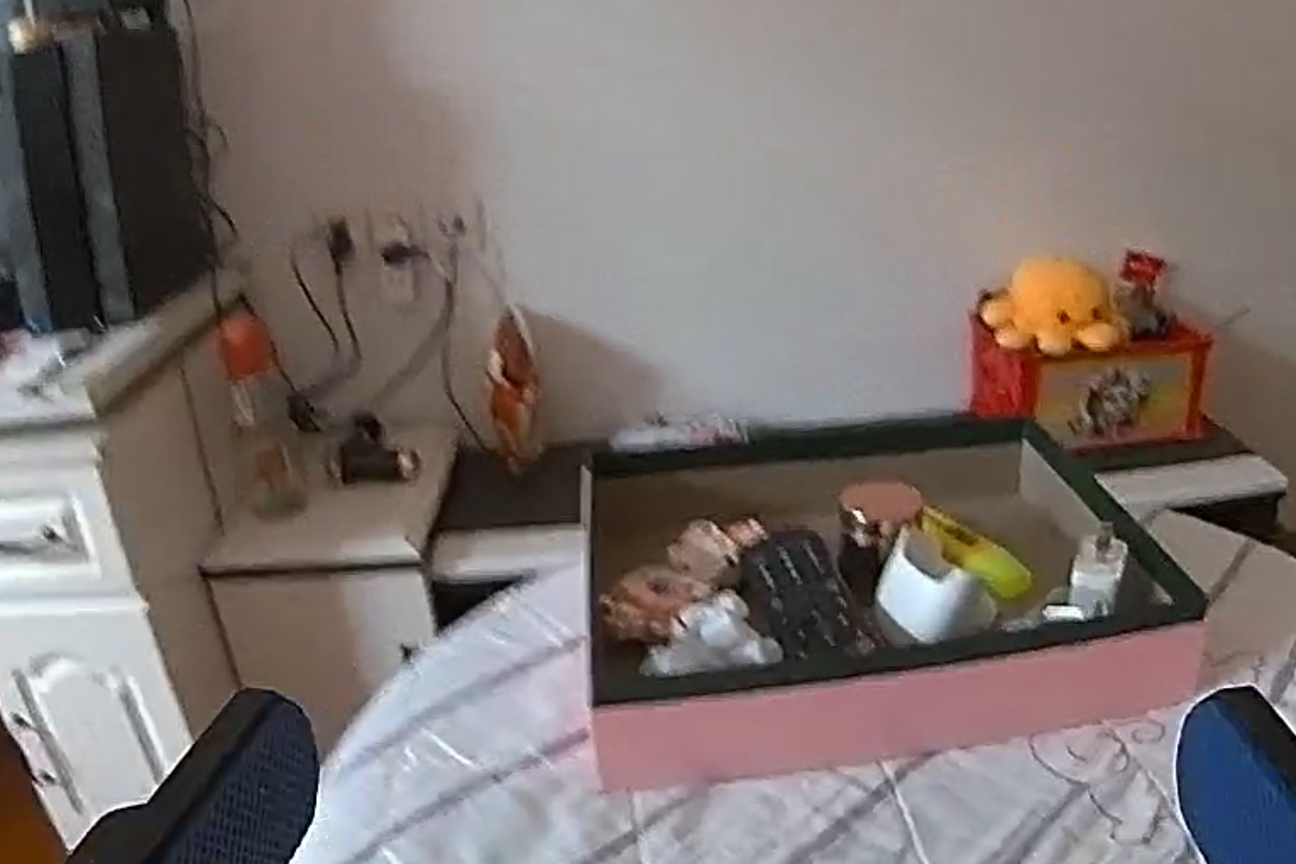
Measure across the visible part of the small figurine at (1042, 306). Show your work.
True span ≈ 19.2 cm
Endpoints: (980, 306), (1112, 306)
Apparent span = 1112 − 980 = 132 px
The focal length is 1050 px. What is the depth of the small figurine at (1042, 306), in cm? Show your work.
Distance from the camera = focal length × true span ÷ apparent span = 1050 × 19.2 ÷ 132 = 152.7 cm
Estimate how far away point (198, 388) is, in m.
1.198
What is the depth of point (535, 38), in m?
1.375
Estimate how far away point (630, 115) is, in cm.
142.7
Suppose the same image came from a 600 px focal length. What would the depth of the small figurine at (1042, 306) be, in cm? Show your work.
Distance from the camera = focal length × true span ÷ apparent span = 600 × 19.2 ÷ 132 = 87.3 cm
